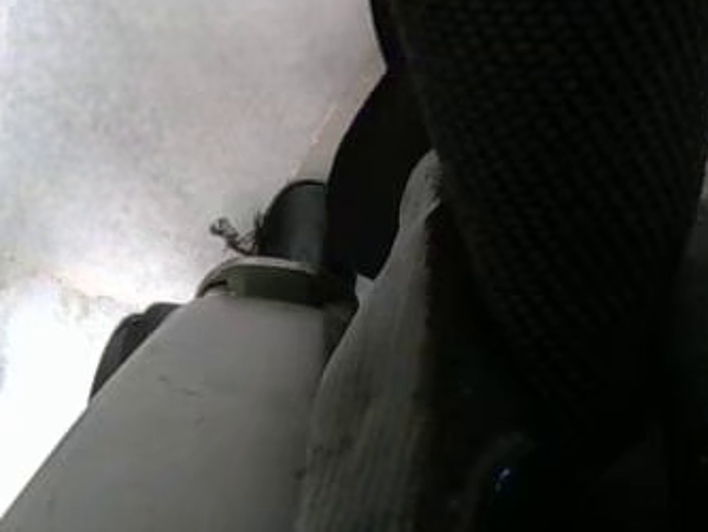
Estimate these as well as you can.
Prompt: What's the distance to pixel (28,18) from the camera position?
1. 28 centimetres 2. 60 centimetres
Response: 2

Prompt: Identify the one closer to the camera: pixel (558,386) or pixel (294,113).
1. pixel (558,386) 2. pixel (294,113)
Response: 1

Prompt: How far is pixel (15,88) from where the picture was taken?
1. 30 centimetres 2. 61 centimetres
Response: 2

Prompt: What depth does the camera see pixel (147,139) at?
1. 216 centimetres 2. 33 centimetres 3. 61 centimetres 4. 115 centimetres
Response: 3

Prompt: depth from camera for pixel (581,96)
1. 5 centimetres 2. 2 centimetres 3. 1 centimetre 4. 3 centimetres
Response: 1

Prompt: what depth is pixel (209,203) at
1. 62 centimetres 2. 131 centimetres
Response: 1

